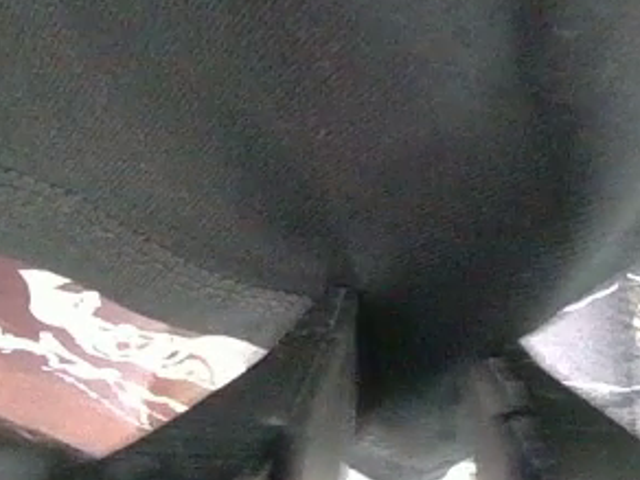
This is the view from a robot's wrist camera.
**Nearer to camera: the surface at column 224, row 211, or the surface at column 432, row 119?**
the surface at column 432, row 119

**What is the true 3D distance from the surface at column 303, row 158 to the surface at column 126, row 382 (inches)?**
3.6 inches

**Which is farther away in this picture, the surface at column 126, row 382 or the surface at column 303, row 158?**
the surface at column 126, row 382

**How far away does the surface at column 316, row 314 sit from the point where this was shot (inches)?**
5.2 inches

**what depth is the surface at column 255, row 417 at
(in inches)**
3.6 inches

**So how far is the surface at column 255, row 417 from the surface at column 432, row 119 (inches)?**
1.9 inches

